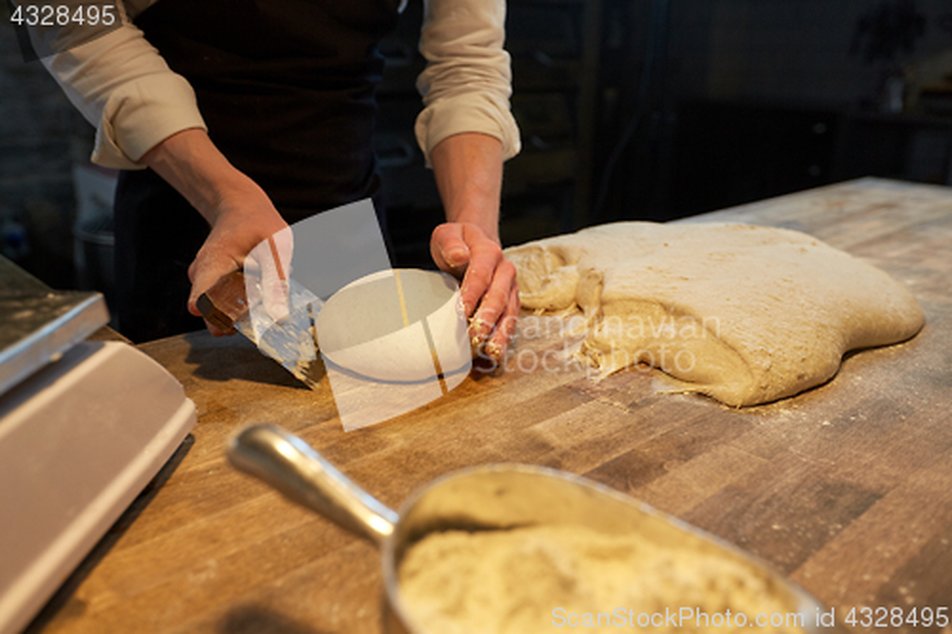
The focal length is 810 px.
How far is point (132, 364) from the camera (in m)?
0.66
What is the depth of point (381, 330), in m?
0.86
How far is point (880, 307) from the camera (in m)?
0.98
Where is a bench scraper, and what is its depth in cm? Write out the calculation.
Pixel: (263, 326)
Edges: (210, 288), (322, 362)
Size in pixels = √((322 − 210)² + (362 − 288)²) = 134 px
Actual size ≈ 14.0 cm
Distance = focal length × actual size ÷ size in pixels = 810 × 14.0 ÷ 134 = 84.6 cm
